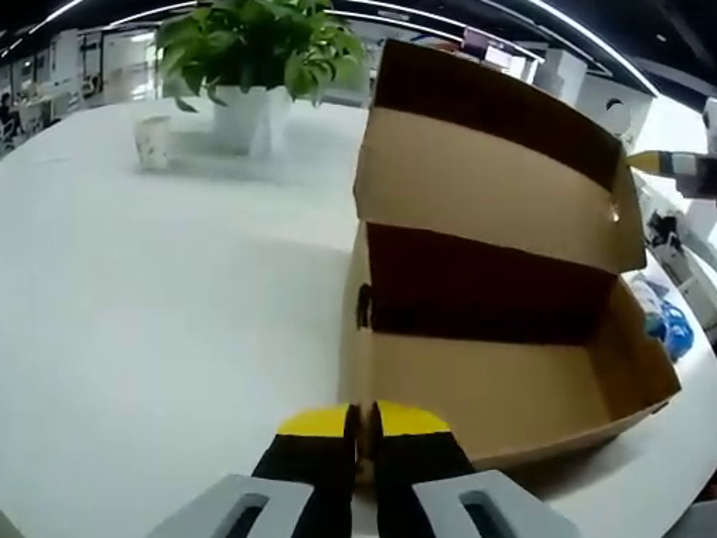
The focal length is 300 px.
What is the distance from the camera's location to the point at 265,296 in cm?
25.4

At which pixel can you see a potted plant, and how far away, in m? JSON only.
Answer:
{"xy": [262, 44], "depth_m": 0.330}

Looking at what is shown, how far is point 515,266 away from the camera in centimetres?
22.0

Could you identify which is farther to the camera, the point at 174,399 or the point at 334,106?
the point at 334,106

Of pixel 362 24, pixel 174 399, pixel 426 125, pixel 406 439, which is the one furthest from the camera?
pixel 362 24

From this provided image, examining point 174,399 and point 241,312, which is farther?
point 241,312

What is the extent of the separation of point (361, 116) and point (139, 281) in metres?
0.795

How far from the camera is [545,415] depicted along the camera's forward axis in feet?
0.636

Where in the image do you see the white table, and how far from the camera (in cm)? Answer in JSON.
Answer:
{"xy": [103, 329], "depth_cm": 18.7}

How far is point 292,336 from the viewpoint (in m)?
0.229

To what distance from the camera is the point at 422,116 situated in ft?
0.767

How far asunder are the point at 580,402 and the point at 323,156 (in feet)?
1.743

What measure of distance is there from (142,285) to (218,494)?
25.5 cm

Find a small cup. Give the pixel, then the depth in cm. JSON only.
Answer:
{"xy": [154, 139], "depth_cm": 36.8}

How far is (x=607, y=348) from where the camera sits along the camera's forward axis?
22.7 cm

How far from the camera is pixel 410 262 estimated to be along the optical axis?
22.0 cm

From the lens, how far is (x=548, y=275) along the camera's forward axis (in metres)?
0.225

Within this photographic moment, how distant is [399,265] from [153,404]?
0.688ft

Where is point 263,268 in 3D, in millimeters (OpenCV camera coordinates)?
(-92, -1, 280)

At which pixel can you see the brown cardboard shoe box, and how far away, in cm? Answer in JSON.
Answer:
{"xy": [514, 385], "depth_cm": 21.3}

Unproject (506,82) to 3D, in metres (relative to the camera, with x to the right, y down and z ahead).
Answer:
(0.133, -0.166, 0.205)
